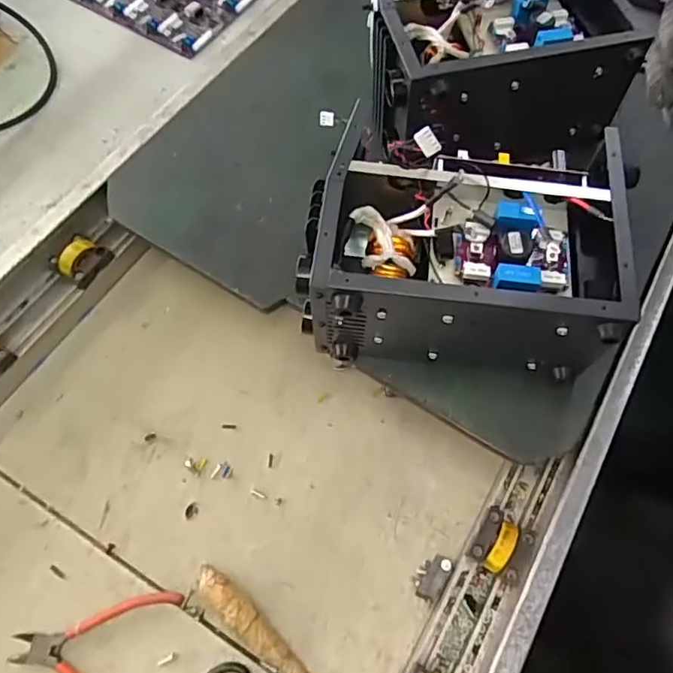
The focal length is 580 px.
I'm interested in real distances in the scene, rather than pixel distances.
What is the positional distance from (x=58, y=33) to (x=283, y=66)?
307 millimetres

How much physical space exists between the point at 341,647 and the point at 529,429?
10.81 inches

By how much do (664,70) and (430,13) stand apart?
390 millimetres

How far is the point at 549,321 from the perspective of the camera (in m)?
0.469

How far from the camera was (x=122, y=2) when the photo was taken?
2.638 feet

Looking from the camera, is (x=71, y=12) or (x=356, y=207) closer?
(x=356, y=207)

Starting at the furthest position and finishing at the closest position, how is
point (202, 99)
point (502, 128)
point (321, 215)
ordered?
point (202, 99)
point (502, 128)
point (321, 215)

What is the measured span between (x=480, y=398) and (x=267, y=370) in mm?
251

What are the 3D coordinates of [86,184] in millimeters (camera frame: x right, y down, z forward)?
(-290, -182, 689)

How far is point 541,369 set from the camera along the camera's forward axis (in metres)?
0.560

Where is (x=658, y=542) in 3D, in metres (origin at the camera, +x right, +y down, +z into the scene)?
(0.574, 0.362, 1.011)

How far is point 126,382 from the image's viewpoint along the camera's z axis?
681 mm

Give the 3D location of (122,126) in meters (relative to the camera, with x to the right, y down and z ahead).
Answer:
(-0.264, -0.266, 0.726)

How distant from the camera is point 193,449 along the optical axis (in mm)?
651

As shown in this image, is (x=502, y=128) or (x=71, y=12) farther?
(x=71, y=12)

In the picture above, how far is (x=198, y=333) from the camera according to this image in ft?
2.315

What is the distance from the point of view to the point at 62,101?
0.749m

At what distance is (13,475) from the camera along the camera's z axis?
64.6cm

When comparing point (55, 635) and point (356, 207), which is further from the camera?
point (55, 635)

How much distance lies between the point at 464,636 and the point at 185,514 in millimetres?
299

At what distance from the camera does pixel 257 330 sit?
0.704m

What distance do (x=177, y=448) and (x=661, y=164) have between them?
0.668 meters

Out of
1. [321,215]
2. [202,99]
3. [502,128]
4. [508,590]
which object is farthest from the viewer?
[202,99]
